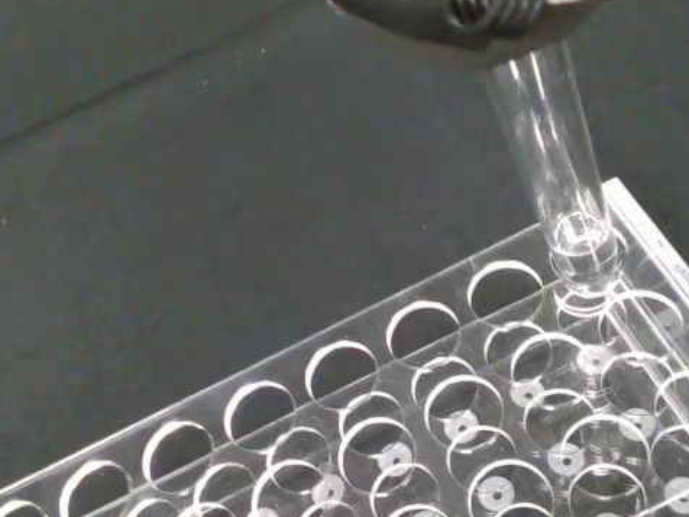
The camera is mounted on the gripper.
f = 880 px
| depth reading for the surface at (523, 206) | 32.8 cm |
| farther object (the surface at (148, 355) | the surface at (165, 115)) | the surface at (165, 115) |
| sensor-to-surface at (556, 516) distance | 26.3 cm |
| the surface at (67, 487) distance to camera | 23.6 cm |
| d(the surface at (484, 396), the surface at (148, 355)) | 13.4 cm |
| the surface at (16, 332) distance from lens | 36.2 cm |
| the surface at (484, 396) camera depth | 27.9 cm |
